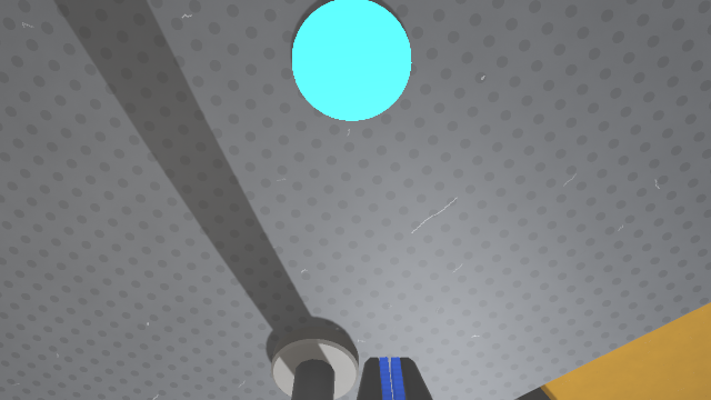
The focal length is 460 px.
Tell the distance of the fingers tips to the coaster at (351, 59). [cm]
Around 27.7 cm to the coaster at (351, 59).

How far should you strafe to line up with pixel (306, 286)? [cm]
That's 5.0 cm left.

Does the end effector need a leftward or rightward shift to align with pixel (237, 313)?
Left for pixel (237, 313).

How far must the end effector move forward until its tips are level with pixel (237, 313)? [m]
0.287 m ahead.

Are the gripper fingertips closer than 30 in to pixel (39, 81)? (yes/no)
Yes.

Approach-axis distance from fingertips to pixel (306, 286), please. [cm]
28.5 cm ahead.

